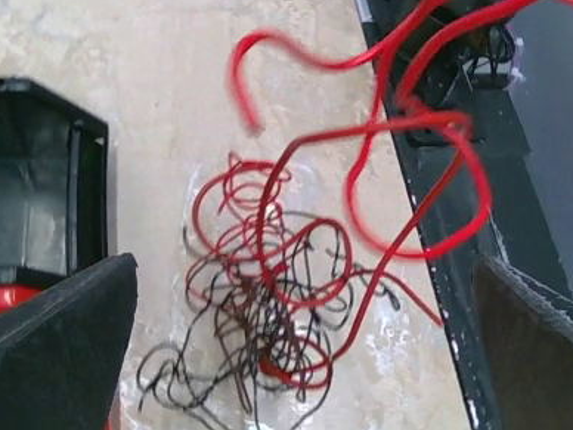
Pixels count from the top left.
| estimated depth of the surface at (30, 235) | 37.3 centimeters |
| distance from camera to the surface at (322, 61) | 48.0 centimeters |
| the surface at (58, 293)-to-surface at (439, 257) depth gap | 30.6 centimeters |
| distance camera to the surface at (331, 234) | 41.9 centimeters |
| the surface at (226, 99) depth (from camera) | 44.5 centimeters |
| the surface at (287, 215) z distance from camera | 41.7 centimeters |
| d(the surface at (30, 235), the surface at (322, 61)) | 26.1 centimeters |
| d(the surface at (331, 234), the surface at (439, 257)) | 8.4 centimeters |
